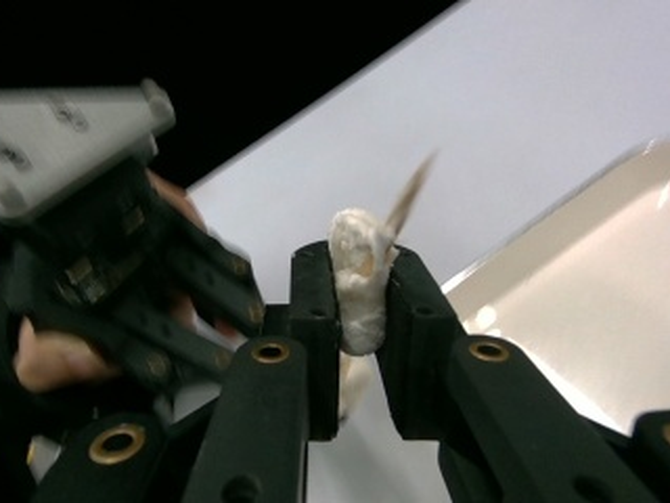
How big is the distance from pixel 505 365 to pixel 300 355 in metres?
0.031

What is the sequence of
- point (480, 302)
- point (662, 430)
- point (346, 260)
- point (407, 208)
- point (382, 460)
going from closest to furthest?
point (662, 430) → point (346, 260) → point (382, 460) → point (480, 302) → point (407, 208)

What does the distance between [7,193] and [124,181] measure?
0.120 feet

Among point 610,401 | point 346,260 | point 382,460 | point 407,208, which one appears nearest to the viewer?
point 346,260

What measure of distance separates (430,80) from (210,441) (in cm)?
38.6

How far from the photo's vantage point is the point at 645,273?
0.174 m

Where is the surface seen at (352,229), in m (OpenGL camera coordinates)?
(0.004, 0.005, -0.109)

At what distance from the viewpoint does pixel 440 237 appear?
0.805 ft

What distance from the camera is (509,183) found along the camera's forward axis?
0.818 ft

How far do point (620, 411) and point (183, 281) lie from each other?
159 mm

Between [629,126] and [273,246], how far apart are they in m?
0.218

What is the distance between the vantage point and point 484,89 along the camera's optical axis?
0.333 meters

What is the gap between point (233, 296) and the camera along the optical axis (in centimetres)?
17.9

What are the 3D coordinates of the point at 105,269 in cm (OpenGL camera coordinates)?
(-8.5, -0.7, -16.4)

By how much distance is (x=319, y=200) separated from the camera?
0.336 metres

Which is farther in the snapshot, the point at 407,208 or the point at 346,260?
the point at 407,208

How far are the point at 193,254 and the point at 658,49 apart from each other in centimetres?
28.3

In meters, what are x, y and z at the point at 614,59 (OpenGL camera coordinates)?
(0.169, 0.116, -0.283)

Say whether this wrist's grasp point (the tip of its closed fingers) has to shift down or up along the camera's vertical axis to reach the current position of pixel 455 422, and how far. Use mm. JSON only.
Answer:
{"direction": "down", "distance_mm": 22}

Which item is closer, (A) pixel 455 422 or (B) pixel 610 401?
(A) pixel 455 422

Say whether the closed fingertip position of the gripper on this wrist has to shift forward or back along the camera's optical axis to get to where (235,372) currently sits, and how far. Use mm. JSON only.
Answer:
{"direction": "back", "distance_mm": 45}

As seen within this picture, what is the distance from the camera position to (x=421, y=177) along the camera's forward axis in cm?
29.4

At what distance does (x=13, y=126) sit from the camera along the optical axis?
12.9 centimetres

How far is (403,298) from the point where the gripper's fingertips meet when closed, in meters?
0.028

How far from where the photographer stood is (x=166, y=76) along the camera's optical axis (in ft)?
3.296

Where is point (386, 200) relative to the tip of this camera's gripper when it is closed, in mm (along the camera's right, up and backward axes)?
(30, 39, -181)

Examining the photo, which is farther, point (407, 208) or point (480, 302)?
point (407, 208)
